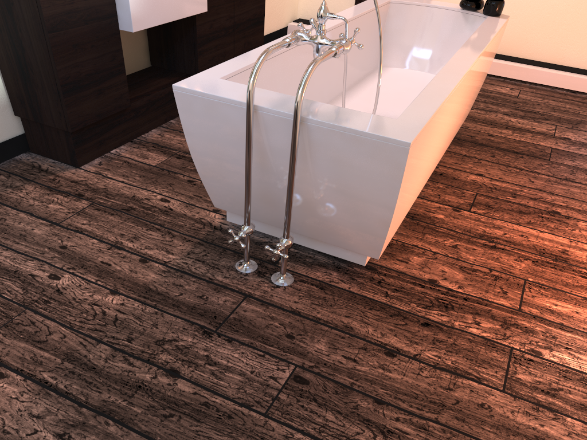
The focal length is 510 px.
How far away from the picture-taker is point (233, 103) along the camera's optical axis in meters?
1.59

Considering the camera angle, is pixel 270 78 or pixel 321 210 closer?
pixel 321 210

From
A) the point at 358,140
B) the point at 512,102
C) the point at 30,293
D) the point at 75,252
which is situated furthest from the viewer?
the point at 512,102

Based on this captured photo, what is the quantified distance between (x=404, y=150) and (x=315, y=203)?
0.44 m

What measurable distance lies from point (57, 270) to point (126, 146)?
105 cm

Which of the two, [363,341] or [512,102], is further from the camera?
[512,102]

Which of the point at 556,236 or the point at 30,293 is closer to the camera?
the point at 30,293

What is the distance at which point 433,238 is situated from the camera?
87.5 inches

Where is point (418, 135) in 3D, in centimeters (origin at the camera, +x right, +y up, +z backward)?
(36, 30, -147)

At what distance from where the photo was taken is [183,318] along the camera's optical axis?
5.69 ft

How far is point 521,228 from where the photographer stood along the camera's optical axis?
2334 millimetres

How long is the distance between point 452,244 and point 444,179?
602 millimetres

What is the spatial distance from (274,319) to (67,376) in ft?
2.20

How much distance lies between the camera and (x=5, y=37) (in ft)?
7.21

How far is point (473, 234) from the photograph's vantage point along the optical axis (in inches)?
89.2

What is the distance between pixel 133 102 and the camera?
2.71 m

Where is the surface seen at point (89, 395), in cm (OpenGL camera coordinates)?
(-59, -45, -147)

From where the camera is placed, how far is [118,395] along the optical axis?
148cm

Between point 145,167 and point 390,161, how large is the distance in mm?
1503

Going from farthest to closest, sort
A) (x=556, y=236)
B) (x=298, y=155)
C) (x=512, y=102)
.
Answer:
(x=512, y=102), (x=556, y=236), (x=298, y=155)

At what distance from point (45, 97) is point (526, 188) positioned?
240 centimetres

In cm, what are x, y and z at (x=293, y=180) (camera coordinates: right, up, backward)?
(0, 19, -161)

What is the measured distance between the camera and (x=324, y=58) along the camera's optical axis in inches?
58.7
